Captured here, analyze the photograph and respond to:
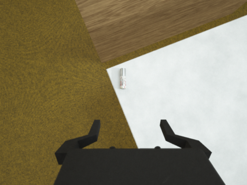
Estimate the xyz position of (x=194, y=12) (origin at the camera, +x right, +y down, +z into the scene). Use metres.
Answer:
(0.474, -0.538, 0.851)

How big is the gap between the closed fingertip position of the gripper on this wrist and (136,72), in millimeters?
193

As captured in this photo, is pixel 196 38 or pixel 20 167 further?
pixel 20 167

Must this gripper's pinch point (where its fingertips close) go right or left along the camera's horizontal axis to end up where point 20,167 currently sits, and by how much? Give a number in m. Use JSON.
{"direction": "left", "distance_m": 0.806}

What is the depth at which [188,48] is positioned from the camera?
1.085ft

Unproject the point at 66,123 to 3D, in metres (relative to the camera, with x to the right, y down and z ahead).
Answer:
(-0.460, 0.248, 1.028)

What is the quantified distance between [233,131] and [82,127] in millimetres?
954

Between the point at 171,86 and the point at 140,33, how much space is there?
0.647m

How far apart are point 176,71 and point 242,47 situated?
19.3 centimetres

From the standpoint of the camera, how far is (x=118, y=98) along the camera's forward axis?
0.313 meters

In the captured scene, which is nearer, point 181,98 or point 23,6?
point 181,98

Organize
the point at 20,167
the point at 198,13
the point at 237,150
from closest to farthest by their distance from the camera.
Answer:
1. the point at 237,150
2. the point at 198,13
3. the point at 20,167

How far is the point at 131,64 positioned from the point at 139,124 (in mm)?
151

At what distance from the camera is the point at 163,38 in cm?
108.8

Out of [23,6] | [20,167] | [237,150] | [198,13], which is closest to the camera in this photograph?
[237,150]

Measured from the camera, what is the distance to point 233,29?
0.340 metres

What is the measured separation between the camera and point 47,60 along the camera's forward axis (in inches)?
42.28

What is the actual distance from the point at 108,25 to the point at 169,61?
442 millimetres

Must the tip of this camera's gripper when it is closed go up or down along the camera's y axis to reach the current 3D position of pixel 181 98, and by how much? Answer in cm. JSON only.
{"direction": "up", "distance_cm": 2.2}

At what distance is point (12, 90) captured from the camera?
104.2cm

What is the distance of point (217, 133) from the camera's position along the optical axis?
312mm

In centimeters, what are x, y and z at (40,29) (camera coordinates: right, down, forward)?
(-71.6, -54.9, 109.9)

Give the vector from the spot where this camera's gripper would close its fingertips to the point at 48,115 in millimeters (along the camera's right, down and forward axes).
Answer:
(-616, 150, 880)

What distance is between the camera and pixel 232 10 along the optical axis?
109.8 centimetres

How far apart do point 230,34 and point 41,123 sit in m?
1.233

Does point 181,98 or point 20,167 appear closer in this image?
point 181,98

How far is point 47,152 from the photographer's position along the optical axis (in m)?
1.002
